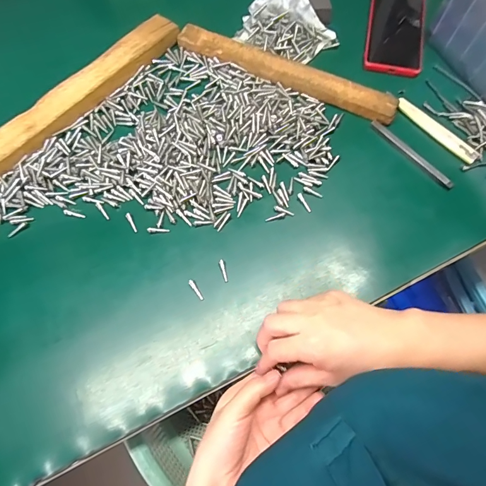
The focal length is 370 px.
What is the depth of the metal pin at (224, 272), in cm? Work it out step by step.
Edge pixels: (221, 259), (225, 282)
True size ≈ 2.6 cm
Size in the image = √((225 − 221)² + (282 − 259)²) = 23 px
Distance = focal length × true size / size in the image = 370 × 2.6 / 23 = 41.8 cm
